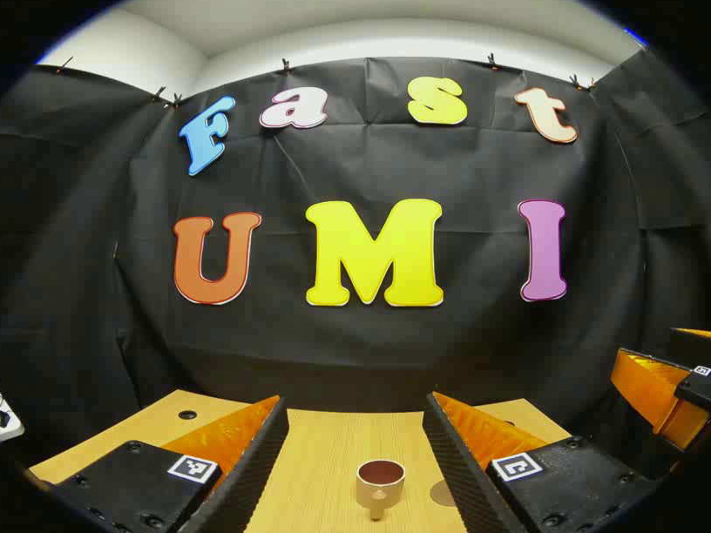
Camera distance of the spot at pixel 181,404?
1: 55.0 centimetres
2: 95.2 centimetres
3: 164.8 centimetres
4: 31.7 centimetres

1

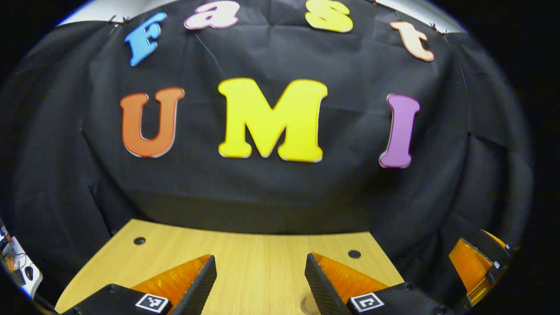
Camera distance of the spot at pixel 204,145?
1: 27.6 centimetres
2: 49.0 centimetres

2

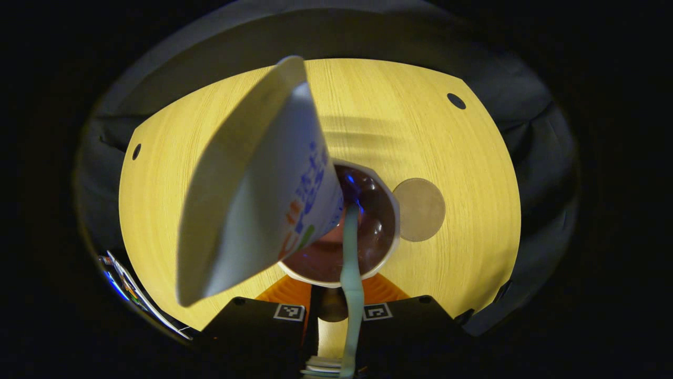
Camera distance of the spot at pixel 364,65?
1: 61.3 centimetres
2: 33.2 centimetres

2

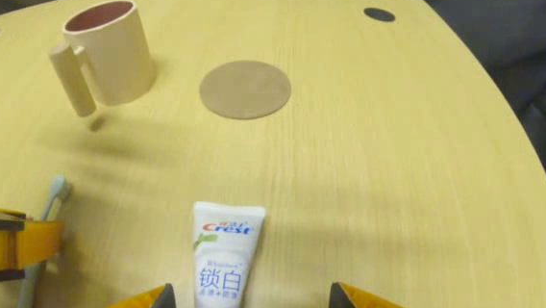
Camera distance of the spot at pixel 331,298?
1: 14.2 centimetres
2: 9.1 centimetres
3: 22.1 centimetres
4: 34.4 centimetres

1

